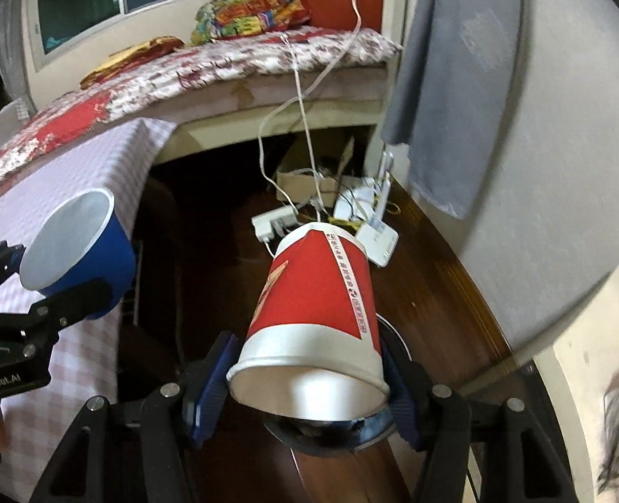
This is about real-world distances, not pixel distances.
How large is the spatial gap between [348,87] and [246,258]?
58.7 centimetres

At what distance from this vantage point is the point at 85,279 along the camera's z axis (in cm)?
10.8

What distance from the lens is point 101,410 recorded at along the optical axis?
0.05m

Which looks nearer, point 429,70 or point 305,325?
point 305,325

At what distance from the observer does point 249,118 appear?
66.8cm

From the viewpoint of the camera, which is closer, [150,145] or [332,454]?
[332,454]

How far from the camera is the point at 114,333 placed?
0.837 feet

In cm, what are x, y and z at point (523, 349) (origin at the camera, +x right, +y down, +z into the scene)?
(52.4, 22.9, 47.4)

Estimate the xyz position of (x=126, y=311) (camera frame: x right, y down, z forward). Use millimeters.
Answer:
(-460, 144, 555)

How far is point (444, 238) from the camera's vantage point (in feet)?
2.42

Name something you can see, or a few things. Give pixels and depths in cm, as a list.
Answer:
- router [367, 227]: 78.9 cm

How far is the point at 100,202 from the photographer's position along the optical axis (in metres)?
0.14

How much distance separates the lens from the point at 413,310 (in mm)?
674

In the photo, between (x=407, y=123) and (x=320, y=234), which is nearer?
(x=320, y=234)

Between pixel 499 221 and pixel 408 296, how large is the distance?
1.056 ft

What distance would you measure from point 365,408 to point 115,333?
30.8 centimetres

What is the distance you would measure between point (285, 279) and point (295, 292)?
0.036ft

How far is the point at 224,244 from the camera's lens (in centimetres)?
81.2
